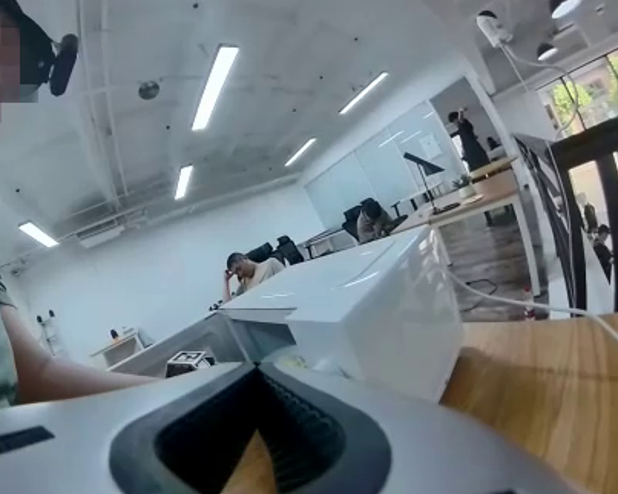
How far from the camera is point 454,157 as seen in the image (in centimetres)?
435.2

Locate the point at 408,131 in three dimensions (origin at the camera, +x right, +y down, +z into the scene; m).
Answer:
(2.205, -2.461, 4.718)

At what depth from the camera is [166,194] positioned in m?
4.68

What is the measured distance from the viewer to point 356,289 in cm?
27.7

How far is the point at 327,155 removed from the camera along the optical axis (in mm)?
6055

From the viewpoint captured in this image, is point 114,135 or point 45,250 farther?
point 45,250

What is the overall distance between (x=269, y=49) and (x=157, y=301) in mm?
5360

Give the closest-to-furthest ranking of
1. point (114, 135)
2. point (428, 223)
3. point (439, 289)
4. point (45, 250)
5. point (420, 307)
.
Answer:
point (420, 307) → point (439, 289) → point (428, 223) → point (114, 135) → point (45, 250)

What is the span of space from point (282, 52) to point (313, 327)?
13.534 feet

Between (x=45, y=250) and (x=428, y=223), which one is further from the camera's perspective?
(x=45, y=250)

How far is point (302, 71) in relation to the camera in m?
3.62

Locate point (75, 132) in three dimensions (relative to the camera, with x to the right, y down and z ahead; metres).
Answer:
(-2.996, -1.606, 1.960)

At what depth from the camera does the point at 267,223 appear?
604.8 cm

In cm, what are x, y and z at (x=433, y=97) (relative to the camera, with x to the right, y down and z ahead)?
(259.9, -296.5, 413.9)

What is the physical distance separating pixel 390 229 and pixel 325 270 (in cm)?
252.5

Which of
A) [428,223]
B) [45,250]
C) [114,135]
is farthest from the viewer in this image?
[45,250]

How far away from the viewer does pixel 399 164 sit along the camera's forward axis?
16.680 ft

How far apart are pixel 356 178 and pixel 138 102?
4875 mm

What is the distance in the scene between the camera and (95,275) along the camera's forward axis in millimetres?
3886

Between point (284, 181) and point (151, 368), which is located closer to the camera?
point (151, 368)

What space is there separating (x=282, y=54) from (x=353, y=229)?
2880mm

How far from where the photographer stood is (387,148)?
5.12 meters

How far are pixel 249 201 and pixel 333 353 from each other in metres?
6.06
